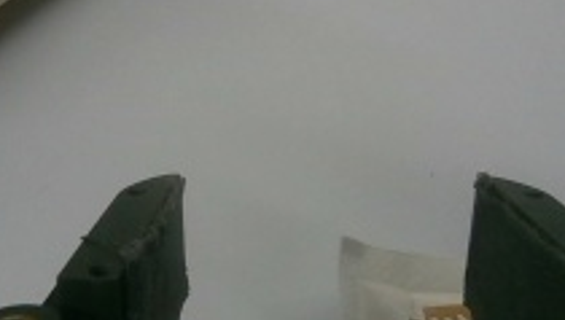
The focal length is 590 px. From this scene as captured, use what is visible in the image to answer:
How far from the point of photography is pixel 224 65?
0.684ft

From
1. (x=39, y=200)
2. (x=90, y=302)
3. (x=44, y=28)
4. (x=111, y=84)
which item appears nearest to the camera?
(x=90, y=302)

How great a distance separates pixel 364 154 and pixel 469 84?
4.8cm

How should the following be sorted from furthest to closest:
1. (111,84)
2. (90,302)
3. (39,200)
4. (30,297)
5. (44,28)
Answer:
1. (44,28)
2. (111,84)
3. (39,200)
4. (30,297)
5. (90,302)

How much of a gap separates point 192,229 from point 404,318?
6.6cm

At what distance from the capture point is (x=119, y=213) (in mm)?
84

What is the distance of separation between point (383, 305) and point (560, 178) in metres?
0.079

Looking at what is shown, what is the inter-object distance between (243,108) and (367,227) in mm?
60

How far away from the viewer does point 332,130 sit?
18.7 centimetres

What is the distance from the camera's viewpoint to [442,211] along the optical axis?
166 millimetres

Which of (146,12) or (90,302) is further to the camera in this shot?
(146,12)

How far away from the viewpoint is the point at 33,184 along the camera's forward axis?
0.584 ft

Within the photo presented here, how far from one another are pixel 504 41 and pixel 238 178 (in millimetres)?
110

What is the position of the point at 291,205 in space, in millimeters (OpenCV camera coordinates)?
(3, 13, 169)

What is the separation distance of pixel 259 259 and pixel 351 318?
4.0 centimetres

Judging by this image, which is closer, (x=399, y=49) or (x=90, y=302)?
(x=90, y=302)

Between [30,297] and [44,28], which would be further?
[44,28]

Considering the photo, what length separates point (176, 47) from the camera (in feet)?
0.708

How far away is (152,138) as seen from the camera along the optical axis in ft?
0.616

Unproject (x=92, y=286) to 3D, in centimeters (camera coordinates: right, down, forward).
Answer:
(-2.2, 1.5, 6.8)

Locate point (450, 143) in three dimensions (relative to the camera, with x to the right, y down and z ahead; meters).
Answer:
(0.052, -0.005, 0.182)

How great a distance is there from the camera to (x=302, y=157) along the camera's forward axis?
0.592 ft

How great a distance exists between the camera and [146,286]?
0.249ft
